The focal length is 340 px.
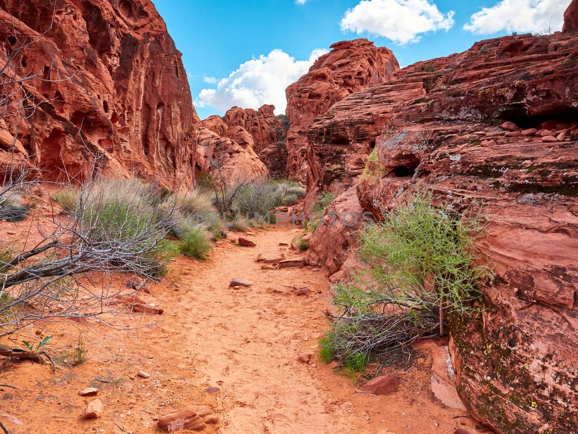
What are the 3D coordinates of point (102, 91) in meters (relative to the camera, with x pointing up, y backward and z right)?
(4.09, -10.90, -6.06)

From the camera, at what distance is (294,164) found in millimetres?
26682

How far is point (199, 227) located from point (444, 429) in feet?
24.2

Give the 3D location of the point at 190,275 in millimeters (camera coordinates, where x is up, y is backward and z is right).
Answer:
(-1155, -6676, -1957)

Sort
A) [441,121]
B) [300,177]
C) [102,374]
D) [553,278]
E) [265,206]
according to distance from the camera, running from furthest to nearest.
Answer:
[300,177], [265,206], [441,121], [102,374], [553,278]

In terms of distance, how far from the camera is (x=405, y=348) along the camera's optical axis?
10.4 ft

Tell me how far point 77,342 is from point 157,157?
11.6 metres

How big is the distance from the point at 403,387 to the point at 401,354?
36cm

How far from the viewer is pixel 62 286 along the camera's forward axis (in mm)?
3036

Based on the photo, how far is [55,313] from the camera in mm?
2417

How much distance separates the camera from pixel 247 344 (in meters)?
4.05

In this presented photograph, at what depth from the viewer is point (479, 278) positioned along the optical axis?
2.71 metres

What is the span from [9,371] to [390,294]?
3.19 metres

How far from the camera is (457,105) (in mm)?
4520

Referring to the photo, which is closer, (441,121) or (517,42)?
(441,121)

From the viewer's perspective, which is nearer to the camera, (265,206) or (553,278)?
(553,278)

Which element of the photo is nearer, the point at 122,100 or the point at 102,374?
the point at 102,374

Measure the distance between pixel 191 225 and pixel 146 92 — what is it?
24.4 feet

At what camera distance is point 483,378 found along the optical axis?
2373 millimetres

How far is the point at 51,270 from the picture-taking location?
240 cm

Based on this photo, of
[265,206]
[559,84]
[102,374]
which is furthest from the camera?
[265,206]

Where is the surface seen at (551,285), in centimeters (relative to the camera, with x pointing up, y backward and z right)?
(-44, -224, 168)

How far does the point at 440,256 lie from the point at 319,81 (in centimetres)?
2674
